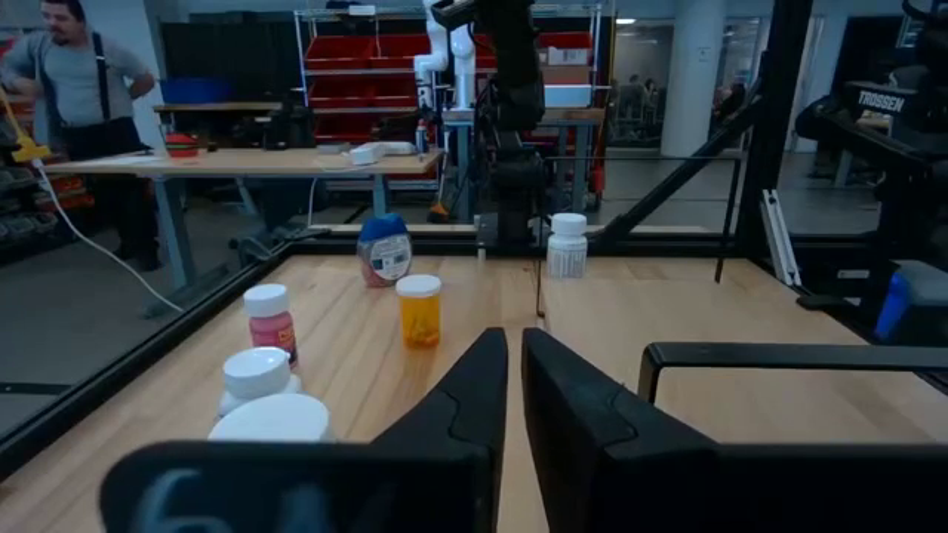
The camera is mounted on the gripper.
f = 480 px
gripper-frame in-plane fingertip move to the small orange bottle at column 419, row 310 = left 6.9cm, down 14.5cm
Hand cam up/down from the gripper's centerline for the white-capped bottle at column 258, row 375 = down
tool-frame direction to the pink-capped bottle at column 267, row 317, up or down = down
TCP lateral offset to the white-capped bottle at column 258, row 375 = left 14.8cm
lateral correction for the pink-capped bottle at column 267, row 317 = left
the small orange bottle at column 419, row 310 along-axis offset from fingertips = 34.2cm
